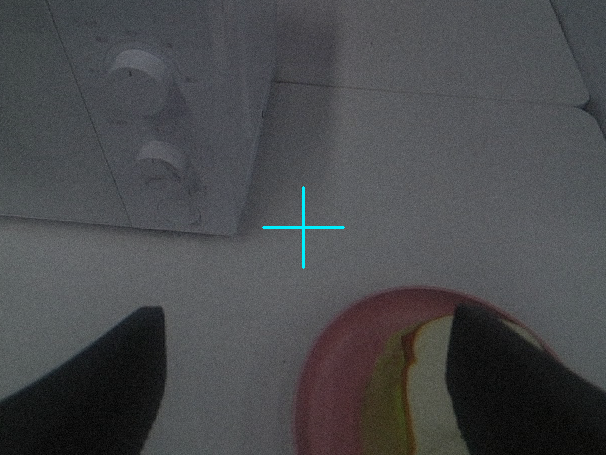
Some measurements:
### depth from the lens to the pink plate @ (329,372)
15.3 inches

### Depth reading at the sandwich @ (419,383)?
13.2 inches

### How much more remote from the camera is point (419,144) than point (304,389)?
7.0 inches

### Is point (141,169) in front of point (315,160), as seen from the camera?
Yep

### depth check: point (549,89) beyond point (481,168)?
Yep

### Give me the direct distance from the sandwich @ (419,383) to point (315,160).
10.6 inches

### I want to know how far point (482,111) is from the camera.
23.2 inches

